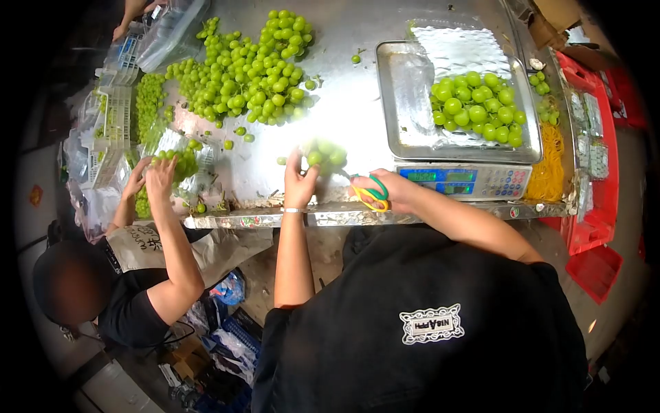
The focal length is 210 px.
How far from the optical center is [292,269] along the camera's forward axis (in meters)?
0.364

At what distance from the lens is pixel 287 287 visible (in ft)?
1.159

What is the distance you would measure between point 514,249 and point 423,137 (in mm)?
238

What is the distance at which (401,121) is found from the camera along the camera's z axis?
326mm

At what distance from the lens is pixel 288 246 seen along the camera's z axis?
0.371 metres

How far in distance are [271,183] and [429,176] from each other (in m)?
0.369

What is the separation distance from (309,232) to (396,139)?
1212 millimetres

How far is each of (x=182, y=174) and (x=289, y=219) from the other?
336 mm

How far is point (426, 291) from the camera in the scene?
0.181 metres

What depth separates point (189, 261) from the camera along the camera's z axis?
35.4cm

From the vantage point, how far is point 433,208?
29.2 cm

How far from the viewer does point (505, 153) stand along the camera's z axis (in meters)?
0.273

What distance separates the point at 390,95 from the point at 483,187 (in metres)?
0.262

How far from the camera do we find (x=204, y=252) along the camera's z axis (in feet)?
1.812

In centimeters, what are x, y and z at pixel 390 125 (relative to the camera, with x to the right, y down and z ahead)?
(8.9, -15.0, 32.6)

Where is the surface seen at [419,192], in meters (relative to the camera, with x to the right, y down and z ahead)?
(0.121, -0.034, 0.298)

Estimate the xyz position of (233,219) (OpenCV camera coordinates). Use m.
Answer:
(-0.260, 0.011, 0.475)
